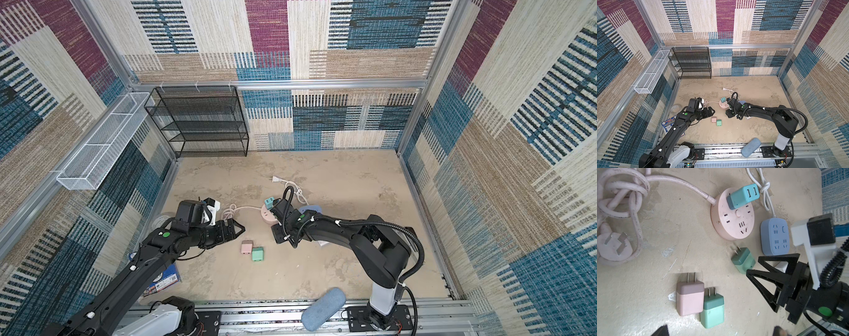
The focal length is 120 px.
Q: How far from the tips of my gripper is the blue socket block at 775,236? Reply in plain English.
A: 11.2 inches from the fingertips.
